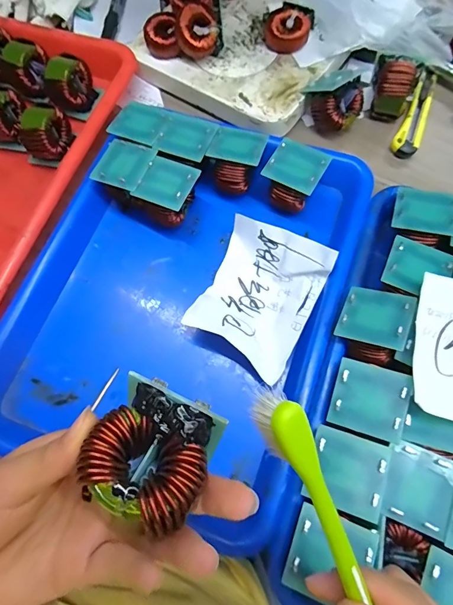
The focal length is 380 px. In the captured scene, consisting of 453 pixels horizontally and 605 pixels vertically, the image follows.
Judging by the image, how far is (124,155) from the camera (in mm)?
338

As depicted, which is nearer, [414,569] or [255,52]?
[414,569]

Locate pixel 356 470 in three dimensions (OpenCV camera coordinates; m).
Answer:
(0.080, 0.104, 0.234)

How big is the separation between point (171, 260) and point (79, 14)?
0.346m

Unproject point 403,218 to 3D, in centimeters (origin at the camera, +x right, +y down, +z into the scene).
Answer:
(13.9, -6.6, 29.8)

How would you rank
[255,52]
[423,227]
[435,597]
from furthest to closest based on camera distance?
[255,52] → [423,227] → [435,597]

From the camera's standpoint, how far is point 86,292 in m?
0.355

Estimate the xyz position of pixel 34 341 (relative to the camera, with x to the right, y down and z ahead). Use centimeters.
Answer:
(-16.6, 3.4, 32.9)

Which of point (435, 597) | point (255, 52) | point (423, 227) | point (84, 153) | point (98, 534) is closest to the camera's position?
point (98, 534)

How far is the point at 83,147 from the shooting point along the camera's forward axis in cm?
36.4

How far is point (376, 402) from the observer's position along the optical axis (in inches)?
9.83

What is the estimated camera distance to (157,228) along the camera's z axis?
1.182 feet

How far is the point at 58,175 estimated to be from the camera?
34.7 centimetres

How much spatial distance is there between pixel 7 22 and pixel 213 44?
250 millimetres

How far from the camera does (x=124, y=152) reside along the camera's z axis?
34.0 cm

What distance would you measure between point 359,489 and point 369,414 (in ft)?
0.151

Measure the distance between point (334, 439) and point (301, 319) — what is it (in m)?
0.096

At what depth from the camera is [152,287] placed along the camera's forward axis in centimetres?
34.6

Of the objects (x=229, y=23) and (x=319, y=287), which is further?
(x=229, y=23)

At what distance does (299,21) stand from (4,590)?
49.9 centimetres

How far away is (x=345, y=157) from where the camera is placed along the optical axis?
348 millimetres

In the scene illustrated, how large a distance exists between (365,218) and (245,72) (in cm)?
20.5

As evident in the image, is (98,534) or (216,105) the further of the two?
(216,105)
